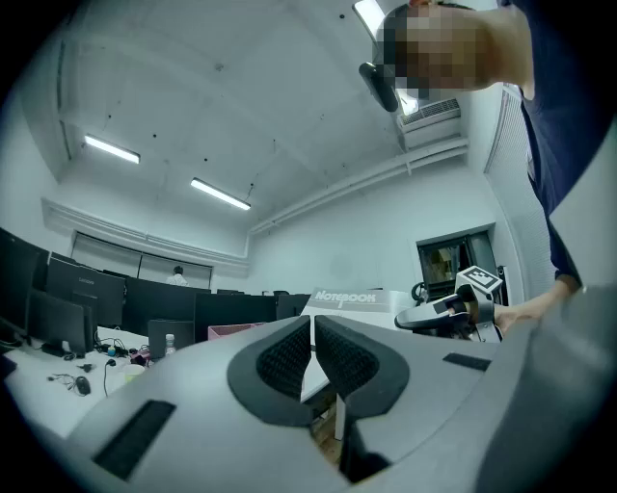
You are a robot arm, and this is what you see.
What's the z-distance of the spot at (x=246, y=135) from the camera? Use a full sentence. The range from the camera to the spot at (x=246, y=135) is 1.67 metres.
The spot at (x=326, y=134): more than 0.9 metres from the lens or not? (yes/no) Yes
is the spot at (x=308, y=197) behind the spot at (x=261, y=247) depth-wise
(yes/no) No
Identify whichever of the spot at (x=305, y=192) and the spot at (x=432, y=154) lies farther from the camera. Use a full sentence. Comparing the spot at (x=432, y=154) and the spot at (x=305, y=192), the more distant object is the spot at (x=305, y=192).
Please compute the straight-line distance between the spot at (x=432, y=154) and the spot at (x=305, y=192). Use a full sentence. The 3D distance between the spot at (x=432, y=154) and the spot at (x=305, y=192) comes to 2.31 metres.
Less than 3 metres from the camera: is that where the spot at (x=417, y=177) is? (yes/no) Yes
